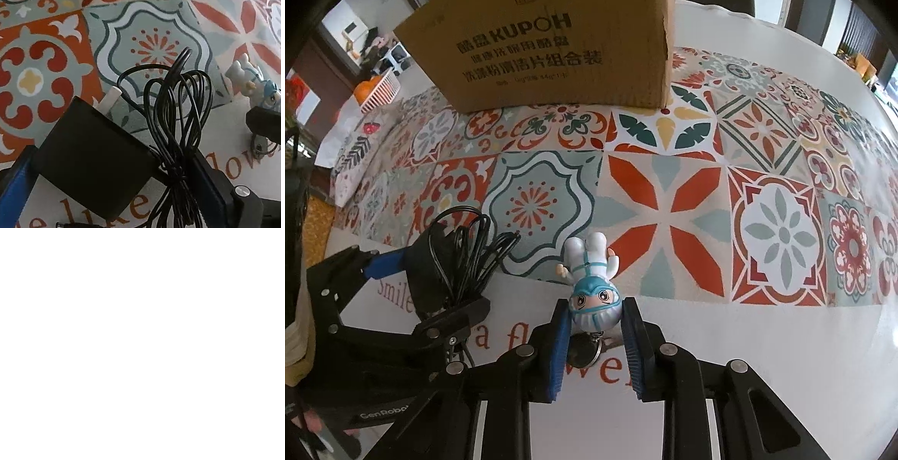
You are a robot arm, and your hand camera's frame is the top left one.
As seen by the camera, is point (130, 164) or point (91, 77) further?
point (91, 77)

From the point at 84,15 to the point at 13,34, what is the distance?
0.06 m

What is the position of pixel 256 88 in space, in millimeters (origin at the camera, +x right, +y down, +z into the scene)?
(76, -15, 123)

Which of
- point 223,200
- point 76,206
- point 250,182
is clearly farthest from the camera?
point 250,182

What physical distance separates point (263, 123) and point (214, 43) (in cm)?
7.6

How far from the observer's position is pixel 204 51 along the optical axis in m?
0.16

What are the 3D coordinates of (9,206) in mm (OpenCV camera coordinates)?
(-50, 39, 68)

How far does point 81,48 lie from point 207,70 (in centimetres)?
9.4

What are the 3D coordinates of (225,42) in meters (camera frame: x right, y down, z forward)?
(0.074, -0.058, 0.163)

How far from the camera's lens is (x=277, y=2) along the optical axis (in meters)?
0.20

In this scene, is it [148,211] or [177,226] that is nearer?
[177,226]

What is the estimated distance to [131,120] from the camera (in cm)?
13.4

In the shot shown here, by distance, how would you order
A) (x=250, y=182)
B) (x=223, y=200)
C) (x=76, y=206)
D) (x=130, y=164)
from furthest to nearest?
(x=250, y=182) → (x=76, y=206) → (x=130, y=164) → (x=223, y=200)

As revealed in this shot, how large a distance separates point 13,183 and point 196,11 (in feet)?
0.59

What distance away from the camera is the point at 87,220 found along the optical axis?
0.12 metres

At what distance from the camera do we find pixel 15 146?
116 mm

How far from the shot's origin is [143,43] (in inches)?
5.77

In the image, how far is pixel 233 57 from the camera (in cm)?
16.1

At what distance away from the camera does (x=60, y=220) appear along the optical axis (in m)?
0.11

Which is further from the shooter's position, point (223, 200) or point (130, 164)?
point (130, 164)

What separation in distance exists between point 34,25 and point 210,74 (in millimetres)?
136

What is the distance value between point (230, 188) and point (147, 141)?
64mm

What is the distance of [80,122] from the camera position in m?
0.09
